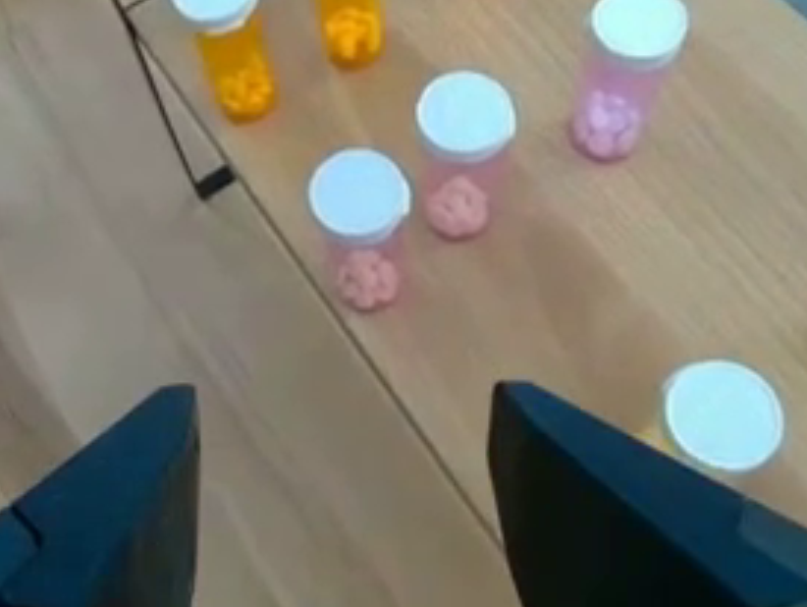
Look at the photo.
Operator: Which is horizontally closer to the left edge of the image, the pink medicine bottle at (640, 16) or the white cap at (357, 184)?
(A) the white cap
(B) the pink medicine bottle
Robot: (A)
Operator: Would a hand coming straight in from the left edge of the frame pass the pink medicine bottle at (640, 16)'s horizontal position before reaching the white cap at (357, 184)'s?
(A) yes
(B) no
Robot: (B)
